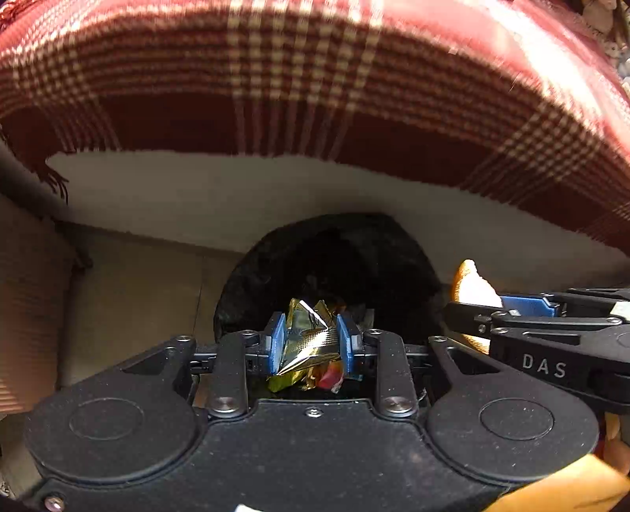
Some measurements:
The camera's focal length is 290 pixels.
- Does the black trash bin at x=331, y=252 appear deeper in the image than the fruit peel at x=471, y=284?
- yes
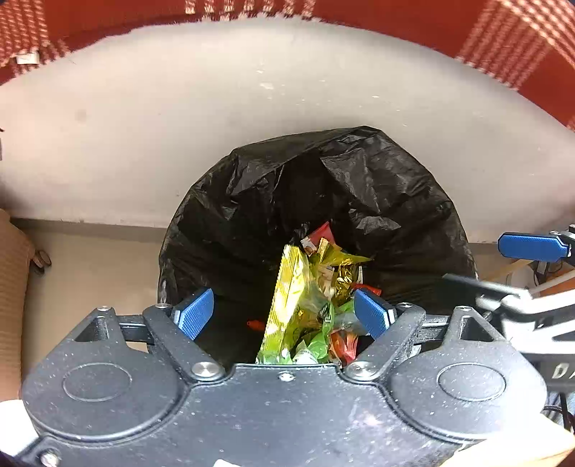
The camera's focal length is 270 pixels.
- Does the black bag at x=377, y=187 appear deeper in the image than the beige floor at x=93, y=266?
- no
